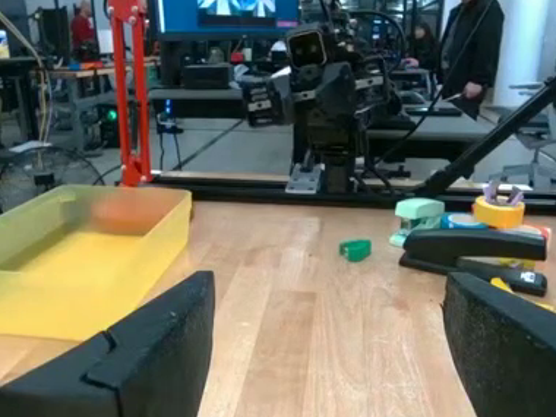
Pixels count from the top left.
**what is distance of the surface at column 101, row 202 to the camera
(in centimeters)**
Roughly 64.1 centimetres.

**what is distance of the surface at column 163, row 242 to the camera
(in centimeters)**
Roughly 52.7 centimetres.

**Is the surface at column 32, row 161 farther from the camera than the surface at column 94, row 277, or is it the other way around?**
The surface at column 32, row 161.

**What is the true 3D distance from the surface at column 101, row 202 to the surface at column 149, row 331 (centimeters)?**
Roughly 60.7 centimetres.

**Tell me the distance from the viewpoint to the surface at column 149, row 331. (in centimeters)**
Roughly 7.5 centimetres.

**nearer the camera? the surface at column 215, row 51 or the surface at column 290, row 269**
The surface at column 290, row 269.

